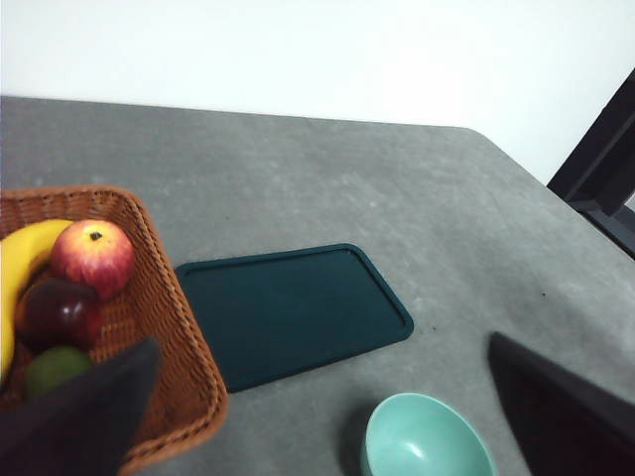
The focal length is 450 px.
- Would a rule saying the gripper must be to the left of the banana at [25, 248], in the camera's view, be satisfied?
A: no B: yes
- A
- If the banana at [25, 248] slid a bit rightward in the camera's view, would the room between it and the gripper become larger or smaller?
A: smaller B: larger
- A
